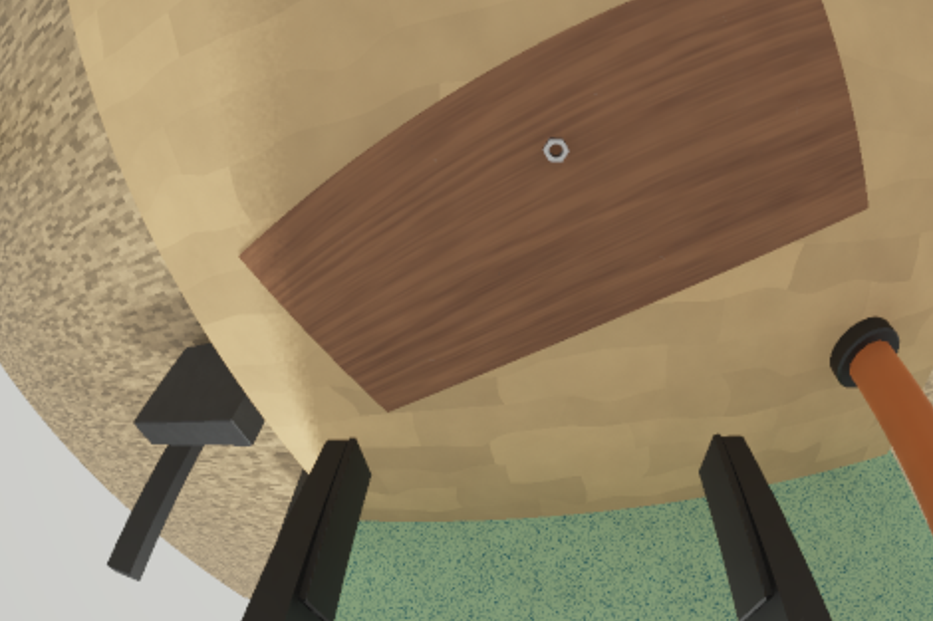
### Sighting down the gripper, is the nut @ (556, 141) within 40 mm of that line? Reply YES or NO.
YES

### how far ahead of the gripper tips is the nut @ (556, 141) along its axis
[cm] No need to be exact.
26 cm

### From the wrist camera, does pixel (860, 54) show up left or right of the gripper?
right

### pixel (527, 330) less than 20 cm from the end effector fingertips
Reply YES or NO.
NO

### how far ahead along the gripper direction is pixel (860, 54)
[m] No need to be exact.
0.26 m

